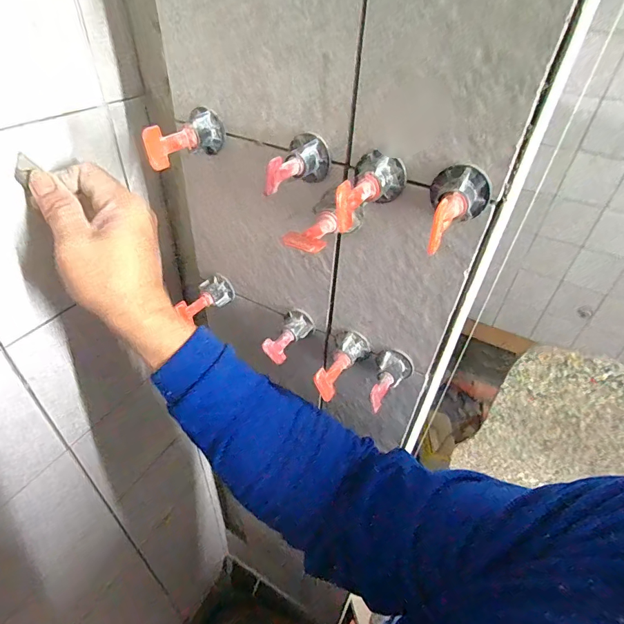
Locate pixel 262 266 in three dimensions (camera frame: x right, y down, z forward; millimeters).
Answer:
(-43, -40, 347)

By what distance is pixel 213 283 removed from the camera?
1.269 feet

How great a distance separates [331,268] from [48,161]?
225 mm

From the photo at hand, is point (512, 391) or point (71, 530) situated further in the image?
point (512, 391)

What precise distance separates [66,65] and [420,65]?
0.251 meters

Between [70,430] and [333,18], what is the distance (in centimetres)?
43.0

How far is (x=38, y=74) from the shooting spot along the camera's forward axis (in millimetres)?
272

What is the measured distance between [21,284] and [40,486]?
22.0 centimetres

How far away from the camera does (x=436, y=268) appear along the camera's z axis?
261 millimetres

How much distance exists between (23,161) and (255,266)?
18.1 centimetres

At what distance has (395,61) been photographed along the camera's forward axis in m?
0.206

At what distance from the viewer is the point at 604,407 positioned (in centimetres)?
113.7

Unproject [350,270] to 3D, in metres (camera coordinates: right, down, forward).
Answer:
(0.029, -0.032, 0.299)

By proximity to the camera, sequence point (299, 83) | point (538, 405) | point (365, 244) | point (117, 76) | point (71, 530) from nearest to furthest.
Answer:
point (299, 83)
point (365, 244)
point (117, 76)
point (71, 530)
point (538, 405)

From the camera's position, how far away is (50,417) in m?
0.380

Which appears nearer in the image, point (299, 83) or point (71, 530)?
point (299, 83)

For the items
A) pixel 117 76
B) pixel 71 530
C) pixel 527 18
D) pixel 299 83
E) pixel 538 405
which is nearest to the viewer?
pixel 527 18

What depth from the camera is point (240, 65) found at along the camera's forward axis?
0.251 metres

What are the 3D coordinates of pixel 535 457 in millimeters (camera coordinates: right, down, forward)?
(711, 465, 1258)

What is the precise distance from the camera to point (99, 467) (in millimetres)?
468

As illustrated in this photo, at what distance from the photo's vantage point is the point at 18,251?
300 millimetres

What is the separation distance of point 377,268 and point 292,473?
0.176 metres

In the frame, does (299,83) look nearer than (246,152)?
Yes
